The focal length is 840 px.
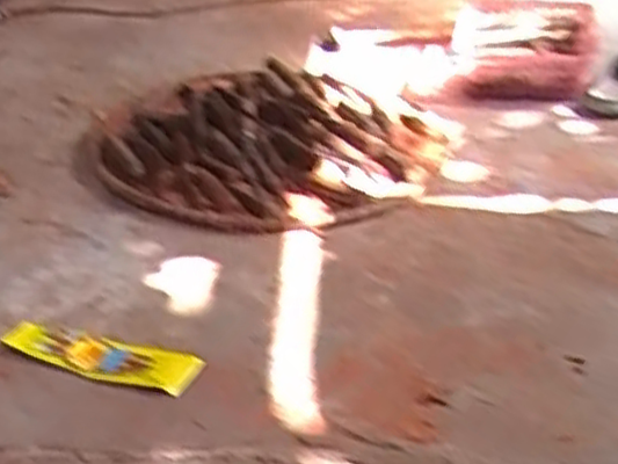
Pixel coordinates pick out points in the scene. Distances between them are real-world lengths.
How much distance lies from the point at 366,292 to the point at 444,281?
0.098m

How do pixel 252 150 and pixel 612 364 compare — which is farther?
pixel 252 150

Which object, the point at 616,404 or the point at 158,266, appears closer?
the point at 616,404

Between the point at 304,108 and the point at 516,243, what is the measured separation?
397mm

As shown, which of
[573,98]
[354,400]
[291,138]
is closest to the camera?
[354,400]

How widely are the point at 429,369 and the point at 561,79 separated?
85.2 centimetres

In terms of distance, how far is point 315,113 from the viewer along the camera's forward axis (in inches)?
49.72

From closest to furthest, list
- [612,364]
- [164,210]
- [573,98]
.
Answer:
1. [612,364]
2. [164,210]
3. [573,98]

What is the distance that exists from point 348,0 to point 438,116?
0.602 metres

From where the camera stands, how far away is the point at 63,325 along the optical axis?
833 mm

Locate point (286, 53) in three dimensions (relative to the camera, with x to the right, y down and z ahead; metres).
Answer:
(-0.040, -0.322, 1.517)

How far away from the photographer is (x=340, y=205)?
103.6 centimetres

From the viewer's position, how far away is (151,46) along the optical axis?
5.119ft

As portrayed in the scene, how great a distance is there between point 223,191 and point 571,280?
1.431ft

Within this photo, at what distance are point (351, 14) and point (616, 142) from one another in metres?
0.670

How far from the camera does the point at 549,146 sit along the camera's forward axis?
133.5 cm

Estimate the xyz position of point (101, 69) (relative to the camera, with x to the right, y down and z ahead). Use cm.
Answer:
(-35.2, -27.6, 142.7)

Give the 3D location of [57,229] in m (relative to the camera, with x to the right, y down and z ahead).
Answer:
(-0.303, -0.003, 1.012)

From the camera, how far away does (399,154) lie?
3.807 ft

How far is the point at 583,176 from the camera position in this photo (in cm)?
122.2

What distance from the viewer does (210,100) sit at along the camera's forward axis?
4.108ft

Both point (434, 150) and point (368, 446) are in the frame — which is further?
point (434, 150)

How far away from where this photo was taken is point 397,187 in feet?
3.582
